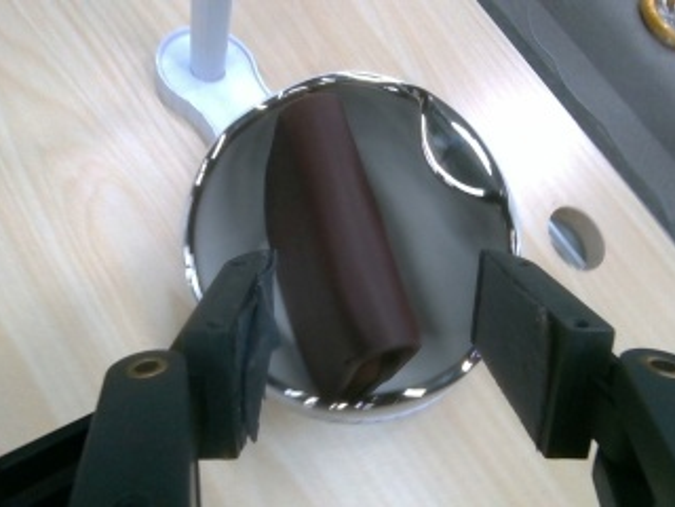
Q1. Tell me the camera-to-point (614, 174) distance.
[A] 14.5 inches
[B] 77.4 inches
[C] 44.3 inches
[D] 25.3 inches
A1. A

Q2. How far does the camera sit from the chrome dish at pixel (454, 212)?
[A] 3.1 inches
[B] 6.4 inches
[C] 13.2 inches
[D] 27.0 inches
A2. B

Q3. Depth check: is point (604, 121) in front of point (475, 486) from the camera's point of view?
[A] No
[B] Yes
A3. A

